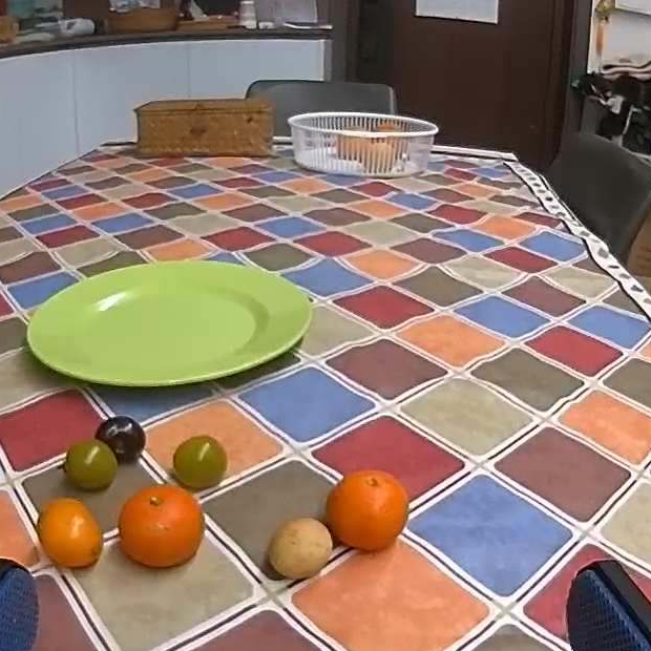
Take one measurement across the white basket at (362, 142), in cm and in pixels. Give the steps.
Actual size: about 23.7 cm
Edge pixels: (292, 140), (432, 149)
Size in the image = sqrt((432 - 292)^2 + (149 - 140)^2) = 140 px
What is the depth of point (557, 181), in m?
0.991
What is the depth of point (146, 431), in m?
0.390
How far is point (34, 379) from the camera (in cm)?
44.0
